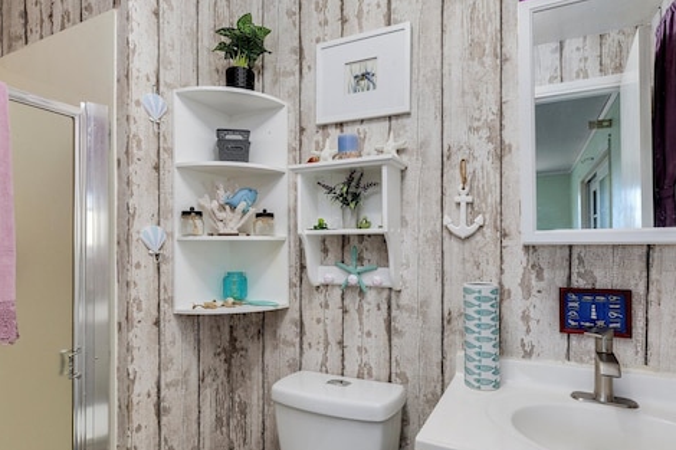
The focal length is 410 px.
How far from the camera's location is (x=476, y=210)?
4.17 ft

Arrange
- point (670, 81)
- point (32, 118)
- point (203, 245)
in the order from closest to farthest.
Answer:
point (670, 81) → point (32, 118) → point (203, 245)

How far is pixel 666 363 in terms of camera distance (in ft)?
3.40

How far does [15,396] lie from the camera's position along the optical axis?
1275 millimetres

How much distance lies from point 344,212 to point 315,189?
15 cm

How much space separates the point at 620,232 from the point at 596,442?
1.70 ft

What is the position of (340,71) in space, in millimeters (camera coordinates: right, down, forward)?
(9, -550, 1514)

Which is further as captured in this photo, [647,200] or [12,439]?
[12,439]

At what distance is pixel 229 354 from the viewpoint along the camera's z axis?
5.32 ft

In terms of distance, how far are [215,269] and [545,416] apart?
1187 millimetres

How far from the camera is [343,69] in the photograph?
1.51 metres

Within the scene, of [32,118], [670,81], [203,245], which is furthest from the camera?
[203,245]

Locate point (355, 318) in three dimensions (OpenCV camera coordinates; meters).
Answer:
(0.07, 0.34, 1.44)

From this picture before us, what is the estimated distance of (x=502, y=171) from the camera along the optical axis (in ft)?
4.08

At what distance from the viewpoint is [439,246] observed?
1315mm

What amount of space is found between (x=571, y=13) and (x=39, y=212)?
163 centimetres

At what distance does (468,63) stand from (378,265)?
2.30 ft

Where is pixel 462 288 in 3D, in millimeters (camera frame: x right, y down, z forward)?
(385, 198, 1248)

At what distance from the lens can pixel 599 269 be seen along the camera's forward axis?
3.65ft

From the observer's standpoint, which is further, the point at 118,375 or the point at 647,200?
the point at 118,375

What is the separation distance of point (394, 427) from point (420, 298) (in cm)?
41

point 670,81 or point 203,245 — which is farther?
point 203,245

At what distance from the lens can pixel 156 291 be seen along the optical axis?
1359mm
